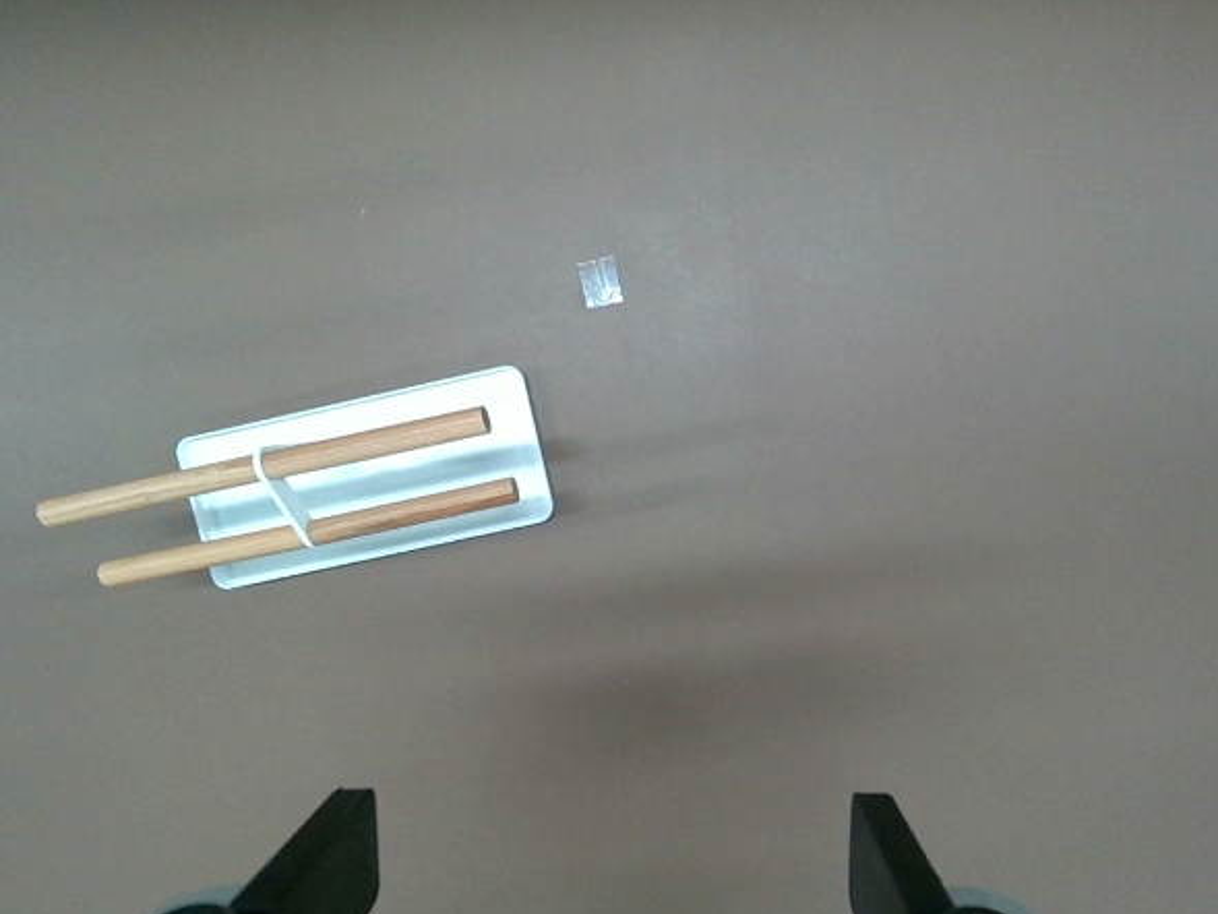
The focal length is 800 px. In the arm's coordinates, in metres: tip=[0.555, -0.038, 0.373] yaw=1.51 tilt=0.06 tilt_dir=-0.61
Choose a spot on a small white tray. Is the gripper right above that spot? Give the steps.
Small white tray: at (507, 451)
Spot straight below the gripper: (672, 515)
Error right in the image: about -0.109 m
Error up in the image: about 0.044 m
Image right, in the arm's axes = (cos(yaw), sin(yaw)) = (cos(1.51), sin(1.51)) = (0.061, 0.998)
Image up, in the arm's axes = (-sin(yaw), cos(yaw)) = (-0.998, 0.061)
Move = error right * image right + error up * image up = -0.109 * (0.061, 0.998) + 0.044 * (-0.998, 0.061) = (-0.051, -0.106) m
Goal = tip + move = (0.555, -0.038) + (-0.051, -0.106) = (0.504, -0.144) m
Length of the move = sqrt((-0.051)^2 + (-0.106)^2) = 0.118 m
Lined up (within 0.02 m)? 0.118 >= 0.02, so no
